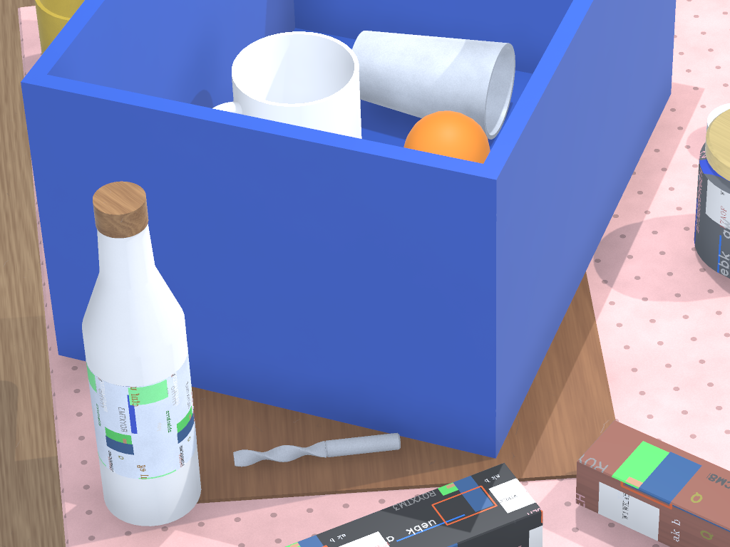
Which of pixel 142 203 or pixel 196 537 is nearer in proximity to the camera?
pixel 142 203

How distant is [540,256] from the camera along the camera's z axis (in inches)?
66.08

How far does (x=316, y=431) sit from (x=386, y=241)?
16.4 cm

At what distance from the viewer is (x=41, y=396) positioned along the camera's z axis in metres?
2.62

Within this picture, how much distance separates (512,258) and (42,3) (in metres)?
0.50

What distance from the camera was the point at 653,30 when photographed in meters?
1.86

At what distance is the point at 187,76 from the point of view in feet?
6.06

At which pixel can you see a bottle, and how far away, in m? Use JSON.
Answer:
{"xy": [138, 370], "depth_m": 1.562}

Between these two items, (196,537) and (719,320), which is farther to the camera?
(719,320)

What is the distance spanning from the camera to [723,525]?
1.58 meters

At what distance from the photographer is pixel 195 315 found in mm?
1696

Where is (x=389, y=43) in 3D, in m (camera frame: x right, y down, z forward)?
(0.017, -0.162, 1.911)

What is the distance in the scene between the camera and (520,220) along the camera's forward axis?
1610 millimetres

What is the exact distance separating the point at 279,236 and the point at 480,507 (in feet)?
0.66

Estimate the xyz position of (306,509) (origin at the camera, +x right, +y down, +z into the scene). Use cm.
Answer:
(-3.5, 14.4, 165.4)

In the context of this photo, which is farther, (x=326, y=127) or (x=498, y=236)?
(x=326, y=127)

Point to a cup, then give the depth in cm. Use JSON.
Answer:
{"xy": [437, 75], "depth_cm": 189.0}

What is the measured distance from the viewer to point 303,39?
6.125 ft

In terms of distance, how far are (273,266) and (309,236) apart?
39mm
